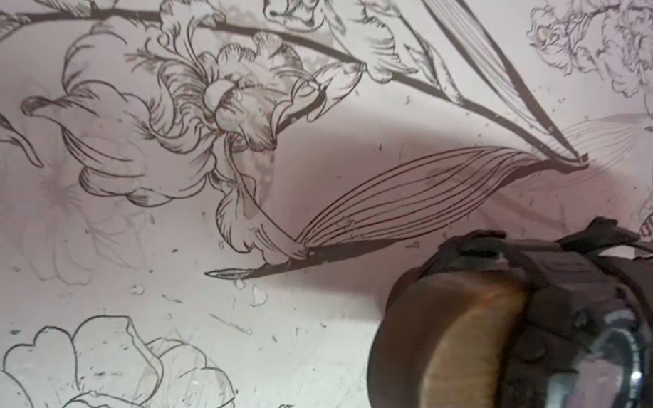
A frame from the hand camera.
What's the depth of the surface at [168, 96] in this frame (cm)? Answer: 17.9 centimetres
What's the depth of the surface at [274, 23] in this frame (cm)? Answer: 21.0 centimetres
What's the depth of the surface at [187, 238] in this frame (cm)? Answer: 17.6 centimetres
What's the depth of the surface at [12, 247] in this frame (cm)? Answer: 14.4 centimetres
